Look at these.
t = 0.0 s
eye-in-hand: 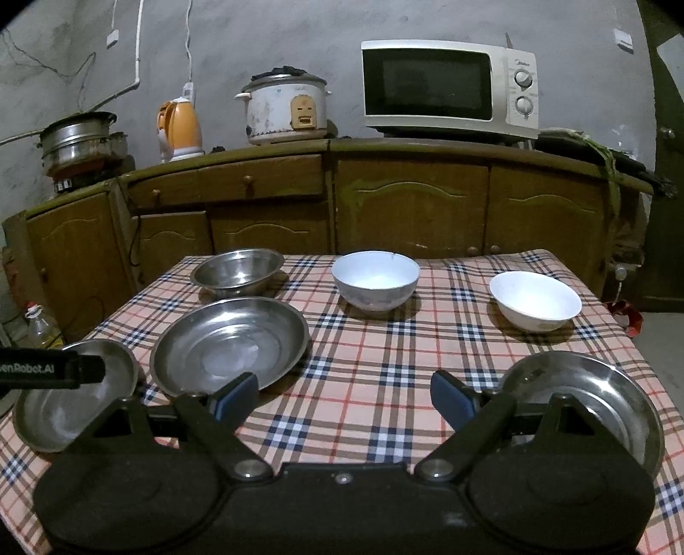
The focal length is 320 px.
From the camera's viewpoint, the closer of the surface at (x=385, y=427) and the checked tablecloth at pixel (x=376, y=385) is the surface at (x=385, y=427).
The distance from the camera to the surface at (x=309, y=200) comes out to 77.0 cm.
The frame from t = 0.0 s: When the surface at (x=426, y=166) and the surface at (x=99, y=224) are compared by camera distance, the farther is the surface at (x=99, y=224).
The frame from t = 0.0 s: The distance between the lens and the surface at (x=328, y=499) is 4.8 cm.
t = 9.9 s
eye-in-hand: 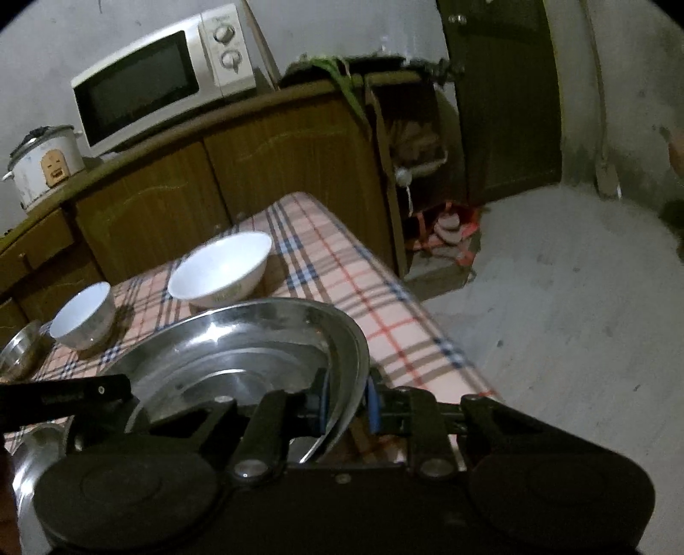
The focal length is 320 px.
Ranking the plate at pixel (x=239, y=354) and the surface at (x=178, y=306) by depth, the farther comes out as the surface at (x=178, y=306).
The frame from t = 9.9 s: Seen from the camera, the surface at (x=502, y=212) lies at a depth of 135.3 cm.
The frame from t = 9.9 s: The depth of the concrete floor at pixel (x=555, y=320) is 78.4 cm.
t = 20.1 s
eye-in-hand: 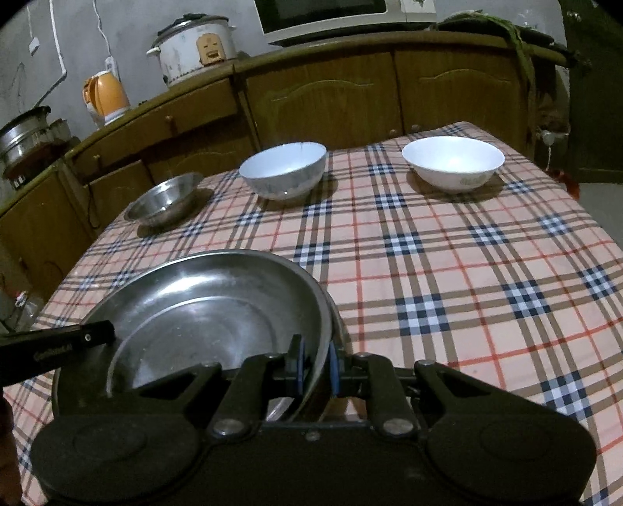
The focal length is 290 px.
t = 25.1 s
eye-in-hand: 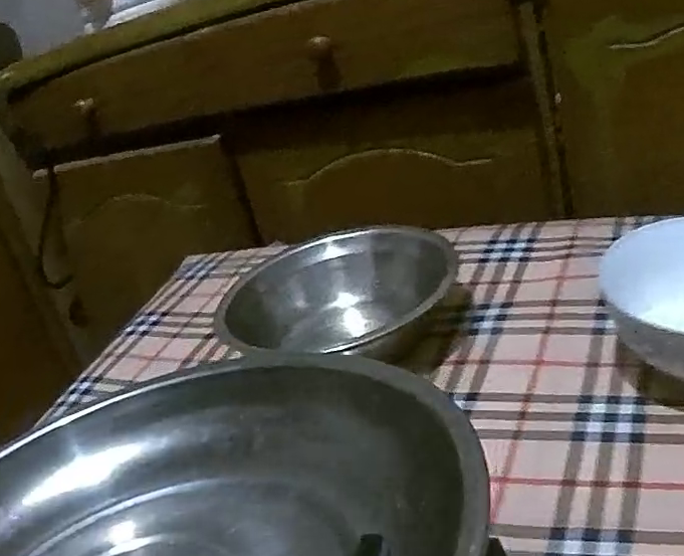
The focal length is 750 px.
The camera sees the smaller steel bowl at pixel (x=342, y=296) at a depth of 54.0 cm.
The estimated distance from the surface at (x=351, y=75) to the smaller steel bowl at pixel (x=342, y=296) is 29.7 cm.
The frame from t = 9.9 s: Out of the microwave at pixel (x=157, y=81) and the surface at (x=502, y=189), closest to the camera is the microwave at pixel (x=157, y=81).
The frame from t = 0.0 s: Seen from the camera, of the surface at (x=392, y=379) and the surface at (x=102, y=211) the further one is the surface at (x=102, y=211).
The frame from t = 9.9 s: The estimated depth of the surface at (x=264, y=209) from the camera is 65.5 cm.
